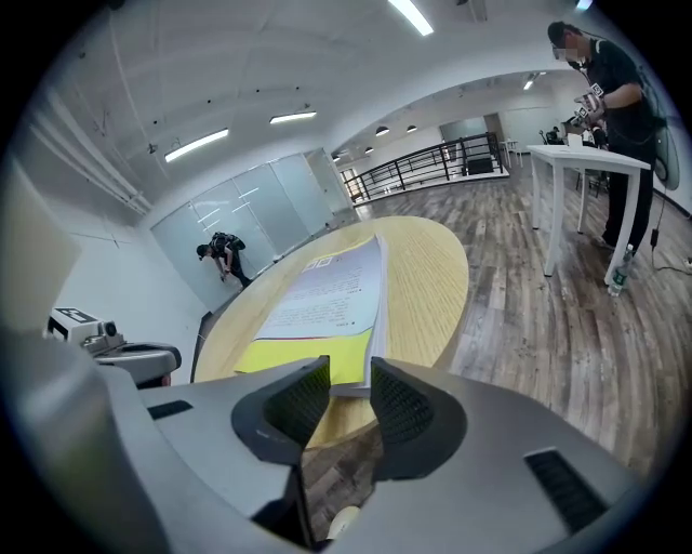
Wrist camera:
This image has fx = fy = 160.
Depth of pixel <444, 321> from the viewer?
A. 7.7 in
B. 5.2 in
B. 5.2 in
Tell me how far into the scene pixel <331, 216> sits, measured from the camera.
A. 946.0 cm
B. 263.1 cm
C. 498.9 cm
C. 498.9 cm
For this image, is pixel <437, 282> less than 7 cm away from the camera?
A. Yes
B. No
B. No
